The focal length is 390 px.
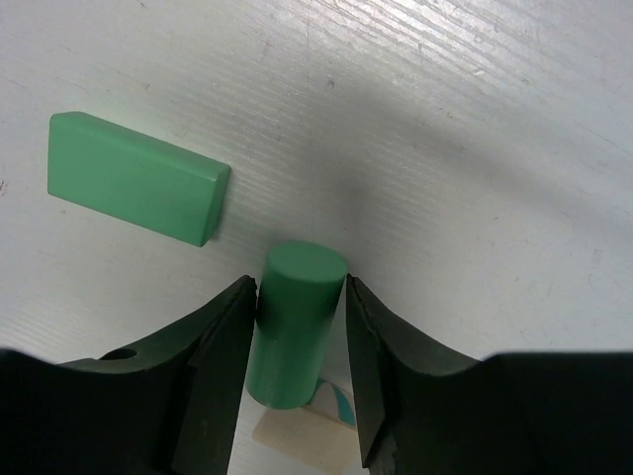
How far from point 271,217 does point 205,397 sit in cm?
7.9

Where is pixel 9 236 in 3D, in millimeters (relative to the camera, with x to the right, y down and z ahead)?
(-132, -3, 164)

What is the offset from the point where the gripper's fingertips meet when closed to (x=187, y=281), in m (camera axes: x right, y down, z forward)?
(-0.049, 0.000, 0.015)

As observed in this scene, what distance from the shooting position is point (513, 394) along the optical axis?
0.03 meters

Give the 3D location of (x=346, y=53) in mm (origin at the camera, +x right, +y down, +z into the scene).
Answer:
(10, -61, 124)

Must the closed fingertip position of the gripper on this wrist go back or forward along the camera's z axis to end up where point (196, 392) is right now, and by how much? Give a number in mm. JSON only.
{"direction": "back", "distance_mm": 73}

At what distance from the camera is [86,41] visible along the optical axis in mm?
130

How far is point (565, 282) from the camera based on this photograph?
14.8cm

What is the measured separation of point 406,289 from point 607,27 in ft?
0.35

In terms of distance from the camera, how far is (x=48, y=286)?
17.2cm

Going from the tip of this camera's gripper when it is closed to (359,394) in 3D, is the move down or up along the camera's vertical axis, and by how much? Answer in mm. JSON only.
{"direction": "down", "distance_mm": 24}

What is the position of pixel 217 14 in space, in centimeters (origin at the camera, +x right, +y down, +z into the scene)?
(-3.2, -7.4, 12.3)

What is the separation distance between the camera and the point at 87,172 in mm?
134

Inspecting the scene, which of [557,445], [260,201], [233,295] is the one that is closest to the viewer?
[557,445]

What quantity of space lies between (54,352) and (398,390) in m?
0.20

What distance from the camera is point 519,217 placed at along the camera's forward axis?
0.14 meters

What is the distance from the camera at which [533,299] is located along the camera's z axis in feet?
0.50

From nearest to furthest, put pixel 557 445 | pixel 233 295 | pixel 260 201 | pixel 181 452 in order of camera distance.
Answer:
pixel 557 445 < pixel 181 452 < pixel 233 295 < pixel 260 201

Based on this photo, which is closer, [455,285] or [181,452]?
[181,452]

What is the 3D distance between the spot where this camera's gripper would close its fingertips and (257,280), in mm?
21

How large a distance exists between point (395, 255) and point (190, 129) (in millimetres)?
89

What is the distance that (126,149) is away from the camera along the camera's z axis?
13.0 centimetres

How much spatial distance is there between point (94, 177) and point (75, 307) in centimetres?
7.4

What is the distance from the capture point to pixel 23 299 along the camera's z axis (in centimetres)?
17.6

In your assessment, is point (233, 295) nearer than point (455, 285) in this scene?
Yes

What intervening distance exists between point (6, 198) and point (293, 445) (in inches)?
6.25
